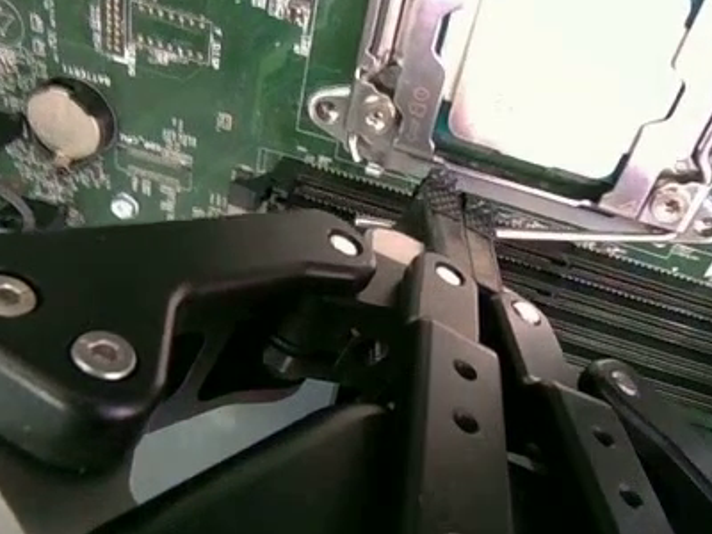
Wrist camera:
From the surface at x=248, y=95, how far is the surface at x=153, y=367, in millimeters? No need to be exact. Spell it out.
One hundred twelve millimetres.

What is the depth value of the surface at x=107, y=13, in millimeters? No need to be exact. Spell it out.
One hundred seventy millimetres.

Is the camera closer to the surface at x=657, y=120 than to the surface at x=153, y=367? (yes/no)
No.

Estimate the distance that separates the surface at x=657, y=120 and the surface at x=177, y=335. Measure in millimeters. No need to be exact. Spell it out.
One hundred eleven millimetres.

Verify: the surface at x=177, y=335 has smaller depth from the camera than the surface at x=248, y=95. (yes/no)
Yes.

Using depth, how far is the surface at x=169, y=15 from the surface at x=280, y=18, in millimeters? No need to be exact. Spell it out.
Twenty-seven millimetres.

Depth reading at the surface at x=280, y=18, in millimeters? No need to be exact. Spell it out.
One hundred sixty millimetres.

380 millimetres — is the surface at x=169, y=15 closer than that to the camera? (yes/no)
Yes.

